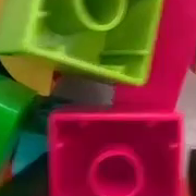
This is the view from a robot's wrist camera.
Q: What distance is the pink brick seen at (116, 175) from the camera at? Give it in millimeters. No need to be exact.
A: about 92 millimeters
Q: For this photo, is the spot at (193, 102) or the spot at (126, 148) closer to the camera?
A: the spot at (126, 148)
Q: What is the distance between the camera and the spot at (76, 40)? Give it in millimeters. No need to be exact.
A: about 88 millimeters
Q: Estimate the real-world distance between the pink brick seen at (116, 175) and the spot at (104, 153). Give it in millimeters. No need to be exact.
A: about 8 millimeters
